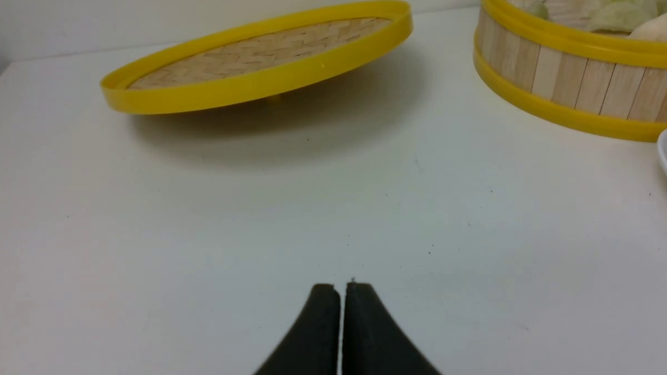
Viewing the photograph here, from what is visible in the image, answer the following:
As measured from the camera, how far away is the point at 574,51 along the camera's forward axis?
0.35m

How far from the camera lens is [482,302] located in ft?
0.88

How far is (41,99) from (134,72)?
0.347 feet

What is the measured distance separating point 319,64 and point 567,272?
0.622ft

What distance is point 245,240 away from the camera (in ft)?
1.03

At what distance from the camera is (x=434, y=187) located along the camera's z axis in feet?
1.12

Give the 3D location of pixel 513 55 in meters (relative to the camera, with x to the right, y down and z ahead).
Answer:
(0.141, -0.104, 0.396)

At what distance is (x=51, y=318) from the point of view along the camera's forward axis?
27.6cm

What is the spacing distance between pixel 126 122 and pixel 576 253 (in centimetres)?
36.1

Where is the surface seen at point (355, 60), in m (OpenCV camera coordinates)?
(0.014, -0.083, 0.328)

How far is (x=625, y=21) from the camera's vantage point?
420 mm

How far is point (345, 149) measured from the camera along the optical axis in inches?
15.01

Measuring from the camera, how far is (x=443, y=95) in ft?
1.42

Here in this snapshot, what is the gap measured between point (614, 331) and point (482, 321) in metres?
0.06

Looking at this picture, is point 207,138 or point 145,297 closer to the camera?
point 145,297

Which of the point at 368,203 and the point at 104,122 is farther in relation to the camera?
the point at 104,122

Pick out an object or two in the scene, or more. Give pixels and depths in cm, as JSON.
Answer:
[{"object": "basket", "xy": [571, 79], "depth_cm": 36.6}]
